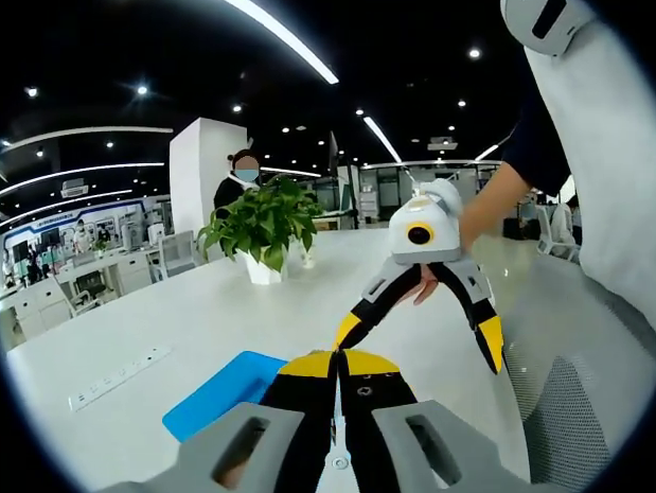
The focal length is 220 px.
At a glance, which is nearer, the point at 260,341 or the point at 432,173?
the point at 260,341

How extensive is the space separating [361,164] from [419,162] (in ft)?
5.113

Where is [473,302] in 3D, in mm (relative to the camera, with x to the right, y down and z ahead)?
(130, 50, 166)

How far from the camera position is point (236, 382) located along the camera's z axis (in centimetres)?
24.0

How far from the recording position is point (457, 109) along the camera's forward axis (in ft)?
10.583

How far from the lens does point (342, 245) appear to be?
1.213m

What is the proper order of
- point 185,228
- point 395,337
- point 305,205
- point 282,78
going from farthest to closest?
point 185,228 → point 282,78 → point 305,205 → point 395,337

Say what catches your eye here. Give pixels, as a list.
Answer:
- person [244,179]

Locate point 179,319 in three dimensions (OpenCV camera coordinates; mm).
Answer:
(-387, 187, 466)

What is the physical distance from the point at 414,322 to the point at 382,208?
535.1 cm

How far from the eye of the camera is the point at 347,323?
226mm

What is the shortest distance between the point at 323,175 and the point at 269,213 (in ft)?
16.869

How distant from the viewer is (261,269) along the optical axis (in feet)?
2.243

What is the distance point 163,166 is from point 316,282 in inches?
214.49

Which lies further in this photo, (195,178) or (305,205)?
(195,178)

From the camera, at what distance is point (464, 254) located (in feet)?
0.688

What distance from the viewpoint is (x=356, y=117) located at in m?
3.801

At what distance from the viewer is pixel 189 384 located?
0.249 meters
